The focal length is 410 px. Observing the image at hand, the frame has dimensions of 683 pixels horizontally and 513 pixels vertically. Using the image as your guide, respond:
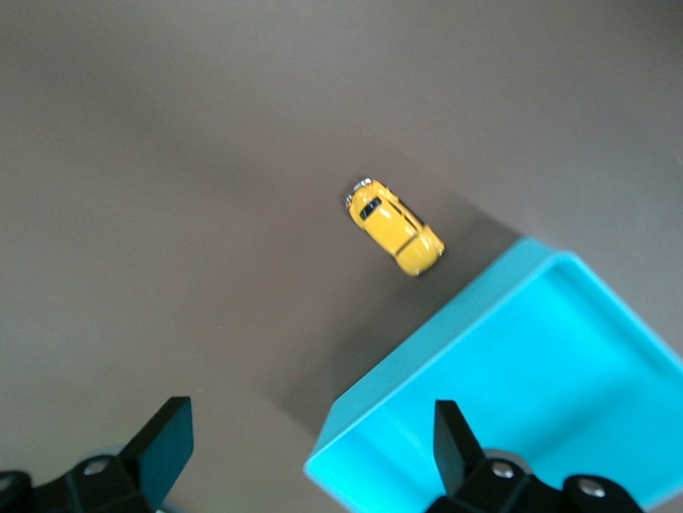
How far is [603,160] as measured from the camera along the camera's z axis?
1.256ft

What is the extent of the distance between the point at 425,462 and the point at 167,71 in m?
0.523

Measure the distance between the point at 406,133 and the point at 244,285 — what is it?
0.238 meters

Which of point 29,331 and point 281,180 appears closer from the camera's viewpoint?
point 281,180

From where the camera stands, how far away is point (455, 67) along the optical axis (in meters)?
0.376

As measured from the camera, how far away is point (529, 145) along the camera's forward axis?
15.24 inches

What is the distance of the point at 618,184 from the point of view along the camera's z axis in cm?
38.7

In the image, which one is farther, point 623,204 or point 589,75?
point 623,204

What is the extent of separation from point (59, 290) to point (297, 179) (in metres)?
0.329

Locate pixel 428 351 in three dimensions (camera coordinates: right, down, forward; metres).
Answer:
(0.073, 0.080, 0.356)

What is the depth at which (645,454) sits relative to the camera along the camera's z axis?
15.30 inches

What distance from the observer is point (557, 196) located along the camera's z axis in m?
0.397

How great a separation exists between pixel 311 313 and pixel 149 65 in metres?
0.304

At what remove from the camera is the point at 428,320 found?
449 millimetres

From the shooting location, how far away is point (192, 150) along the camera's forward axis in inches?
16.82

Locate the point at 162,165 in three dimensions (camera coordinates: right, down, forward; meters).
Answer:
(-0.192, -0.099, 0.436)

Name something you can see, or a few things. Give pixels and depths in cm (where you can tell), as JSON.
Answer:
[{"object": "car", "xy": [394, 227], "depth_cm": 39.9}, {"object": "turquoise bin", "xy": [427, 438]}]

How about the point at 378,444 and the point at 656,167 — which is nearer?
the point at 656,167
